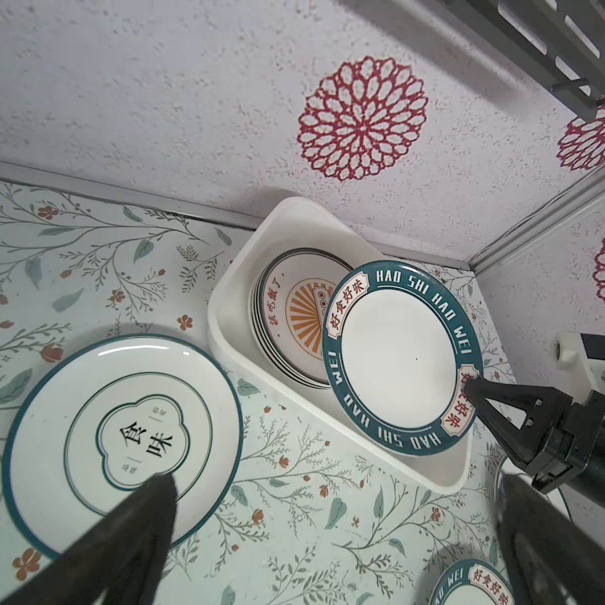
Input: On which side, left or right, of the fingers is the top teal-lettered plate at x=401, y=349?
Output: right
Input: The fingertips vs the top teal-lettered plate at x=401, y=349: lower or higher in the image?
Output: lower
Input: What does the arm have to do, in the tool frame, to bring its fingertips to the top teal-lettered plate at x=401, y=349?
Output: 60 mm to the right, then 102 mm down, then 212 mm forward
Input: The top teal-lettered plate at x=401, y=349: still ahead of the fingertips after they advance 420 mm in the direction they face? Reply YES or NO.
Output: NO
